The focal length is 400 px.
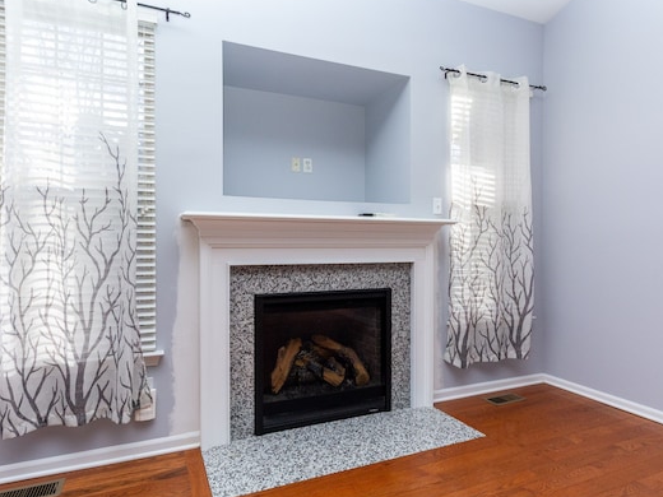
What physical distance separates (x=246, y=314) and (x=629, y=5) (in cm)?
302

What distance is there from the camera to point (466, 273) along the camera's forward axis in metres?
2.73

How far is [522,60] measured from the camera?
10.0 feet

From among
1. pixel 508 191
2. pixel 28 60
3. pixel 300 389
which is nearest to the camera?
pixel 28 60

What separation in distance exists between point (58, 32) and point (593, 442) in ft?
10.9

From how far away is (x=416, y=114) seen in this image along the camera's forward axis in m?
2.63

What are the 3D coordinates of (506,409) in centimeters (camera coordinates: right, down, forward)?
(111, 103, 263)

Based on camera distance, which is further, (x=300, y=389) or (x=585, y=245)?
(x=585, y=245)

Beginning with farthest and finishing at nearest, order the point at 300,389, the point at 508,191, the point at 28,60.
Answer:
the point at 508,191 > the point at 300,389 > the point at 28,60

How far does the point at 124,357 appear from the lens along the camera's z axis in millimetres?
1816

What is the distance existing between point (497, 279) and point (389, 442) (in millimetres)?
1363

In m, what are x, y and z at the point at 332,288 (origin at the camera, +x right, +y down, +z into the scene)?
(0.00, 0.24, 2.36)

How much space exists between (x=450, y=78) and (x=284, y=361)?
83.3 inches

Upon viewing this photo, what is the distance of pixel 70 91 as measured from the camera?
5.67 ft

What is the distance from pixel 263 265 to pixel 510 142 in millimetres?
1965

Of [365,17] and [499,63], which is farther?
[499,63]

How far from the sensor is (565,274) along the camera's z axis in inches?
120

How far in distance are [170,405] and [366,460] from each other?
102cm

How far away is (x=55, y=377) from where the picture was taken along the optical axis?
5.57ft

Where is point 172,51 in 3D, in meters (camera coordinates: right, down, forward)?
(-0.81, -1.00, 1.98)

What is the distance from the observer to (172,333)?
1.99 metres

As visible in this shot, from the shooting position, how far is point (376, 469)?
1866mm

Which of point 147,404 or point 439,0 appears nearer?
point 147,404
